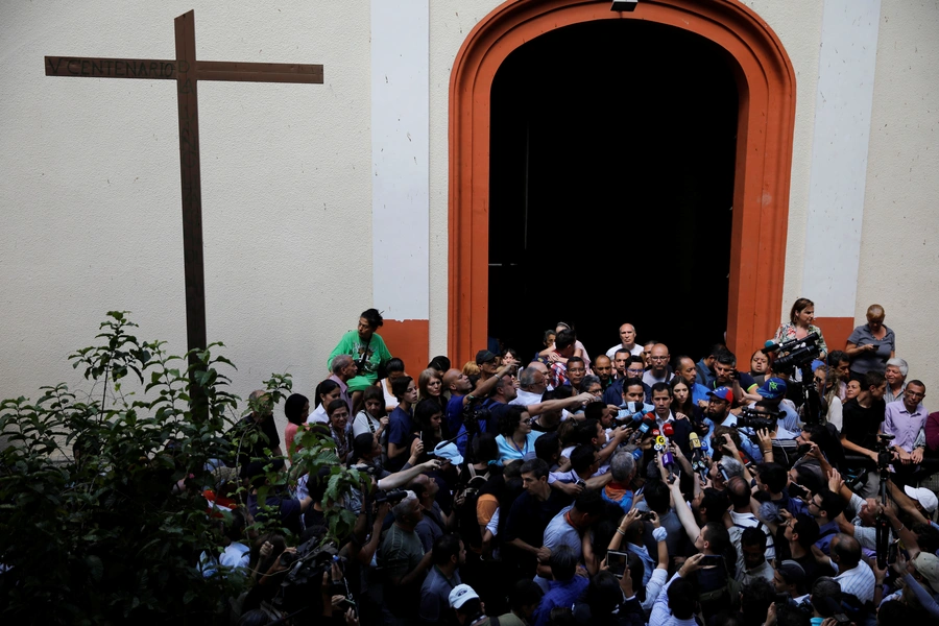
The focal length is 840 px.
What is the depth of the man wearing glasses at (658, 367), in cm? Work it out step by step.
Edge pixels: (658, 342), (658, 382)
True span ≈ 35.0 cm
Span in the image = 382 - 342 = 40 px
Distance from the camera = focal length · true span / span in the image = 840 · 35.0 / 40 = 735.0 cm
